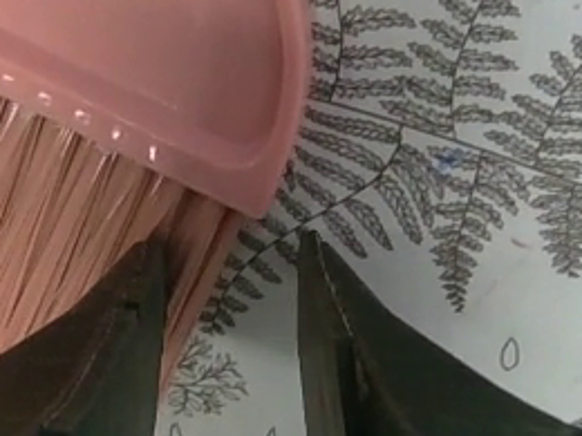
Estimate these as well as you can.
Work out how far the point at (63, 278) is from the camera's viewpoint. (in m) Approximately 0.154 m.
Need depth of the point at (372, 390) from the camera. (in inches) Approximately 3.4 in.
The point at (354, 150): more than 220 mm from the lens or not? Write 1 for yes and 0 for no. 0
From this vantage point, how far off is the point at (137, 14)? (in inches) Approximately 5.3 in.
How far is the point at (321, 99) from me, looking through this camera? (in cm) Approximately 14.1 cm.
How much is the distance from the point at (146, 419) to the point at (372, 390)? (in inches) Approximately 1.6 in.
